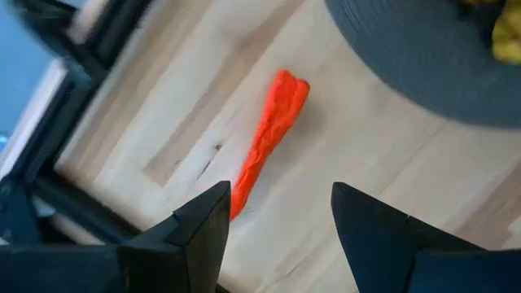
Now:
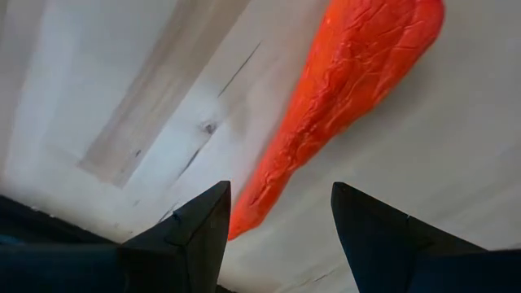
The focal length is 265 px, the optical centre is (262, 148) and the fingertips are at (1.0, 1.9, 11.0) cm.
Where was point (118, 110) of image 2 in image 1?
[173, 135]
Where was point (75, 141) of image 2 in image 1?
[144, 155]
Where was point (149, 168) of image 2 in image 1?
[180, 174]
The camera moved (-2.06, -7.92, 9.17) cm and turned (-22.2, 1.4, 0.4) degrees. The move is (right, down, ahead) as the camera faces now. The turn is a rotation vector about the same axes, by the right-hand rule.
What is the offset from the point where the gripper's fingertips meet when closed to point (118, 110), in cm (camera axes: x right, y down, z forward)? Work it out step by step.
Same point in image 1: (173, 135)
Lens distortion: small
Corrected for the turn = (173, 135) rotated by (22.2, -1.4, -0.4) degrees = (156, 24)
Parallax in y = 24 − 110 = -86 px
Pixels from centre = 24 − 148 = -124 px
Depth = (focal length × move down − pixels from centre × move ahead) / parallax = (265 × (-7.92) − (-124) × 9.17) / (-86) = (-2098.8 − (-1137.08)) / (-86) = -961.72 / (-86) = 11.2 cm
Right of the camera = (x − centre x) × depth / focal length = (118 − 262) × 11.2 / 265 = -6.1 cm
Down from the camera = (y − centre y) × depth / focal length = (110 − 148) × 11.2 / 265 = -1.6 cm
From the fingertips = (right, down, depth) − fingertips = (-6.1, -1.6, 11.2) − (1.0, 1.9, 11.0) = (-7.1, -3.5, 0.2) cm
Would closing now pinch that exact spot? no
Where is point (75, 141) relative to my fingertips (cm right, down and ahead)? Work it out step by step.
Same point in image 1: (144, 155)
Lens distortion: small
Corrected for the turn = (144, 155) rotated by (22.2, -1.4, -0.4) degrees = (127, 48)
Parallax in y = 48 − 141 = -93 px
Pixels from centre = 48 − 148 = -100 px
Depth = (focal length × move down − pixels from centre × move ahead) / parallax = (265 × (-7.92) − (-100) × 9.17) / (-93) = (-2098.8 − (-917)) / (-93) = -1181.8 / (-93) = 12.7 cm
Right of the camera ≈ -9.1 cm
Down from the camera ≈ -0.4 cm
From the fingertips = (right, down, depth) − fingertips = (-9.1, -0.4, 12.7) − (1.0, 1.9, 11.0) = (-10.1, -2.3, 1.7) cm
Would closing now pinch that exact spot? no
